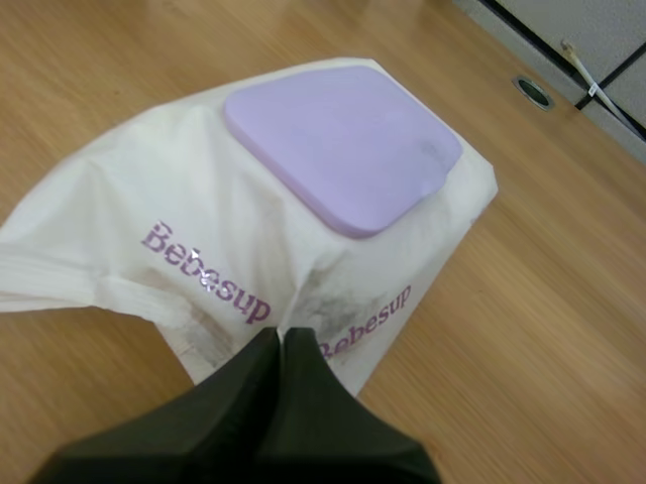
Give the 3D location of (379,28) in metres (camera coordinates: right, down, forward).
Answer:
(0.055, -0.239, 0.437)

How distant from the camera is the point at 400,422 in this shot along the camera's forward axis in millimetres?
182

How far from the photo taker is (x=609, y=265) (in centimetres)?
35.8

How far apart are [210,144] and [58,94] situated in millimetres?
128

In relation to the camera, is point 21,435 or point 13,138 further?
point 13,138

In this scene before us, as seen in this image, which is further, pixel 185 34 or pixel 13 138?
pixel 185 34

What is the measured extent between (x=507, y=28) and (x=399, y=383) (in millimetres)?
642

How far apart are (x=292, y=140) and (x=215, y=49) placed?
0.185m

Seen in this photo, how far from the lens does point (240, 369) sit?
0.094m

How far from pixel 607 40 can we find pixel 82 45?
2.169 feet

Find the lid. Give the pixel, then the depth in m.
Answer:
(338, 141), 0.152 m

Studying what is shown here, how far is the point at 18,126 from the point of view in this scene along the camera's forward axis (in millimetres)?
180

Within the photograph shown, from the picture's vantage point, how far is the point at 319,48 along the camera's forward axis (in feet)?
1.142

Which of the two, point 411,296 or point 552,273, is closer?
point 411,296

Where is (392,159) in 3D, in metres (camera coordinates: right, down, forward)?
(0.025, -0.033, 0.161)

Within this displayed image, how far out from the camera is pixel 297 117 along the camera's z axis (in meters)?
0.149

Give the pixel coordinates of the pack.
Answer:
(203, 212)

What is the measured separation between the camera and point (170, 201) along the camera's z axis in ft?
0.408

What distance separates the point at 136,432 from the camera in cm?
6.1
